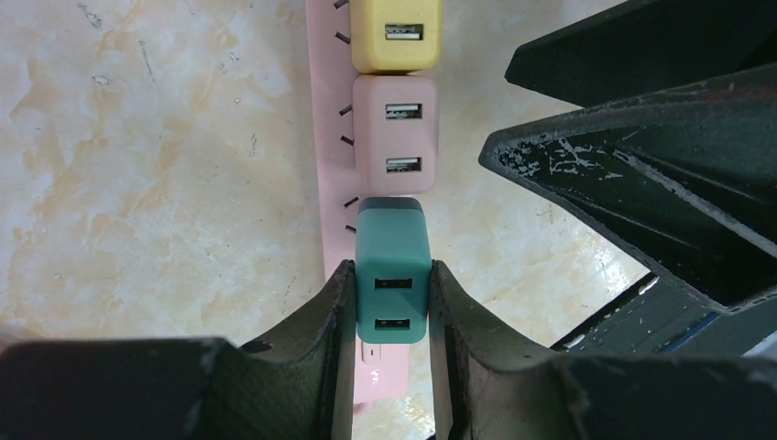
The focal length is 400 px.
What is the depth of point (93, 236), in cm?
19.7
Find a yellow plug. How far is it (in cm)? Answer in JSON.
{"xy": [395, 25], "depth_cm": 12.3}
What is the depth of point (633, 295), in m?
0.275
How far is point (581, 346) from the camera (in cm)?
28.1
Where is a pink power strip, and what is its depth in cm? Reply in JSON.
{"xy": [381, 378], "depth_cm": 22.4}
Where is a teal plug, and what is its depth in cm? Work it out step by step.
Position in the image: (392, 238)
Opposite edges: (355, 270), (431, 270)
Span in the image = 431 - 355 = 76 px
Actual span: about 2.5 cm
Depth = focal length * actual span / span in the image = 400 * 2.5 / 76 = 13.2 cm
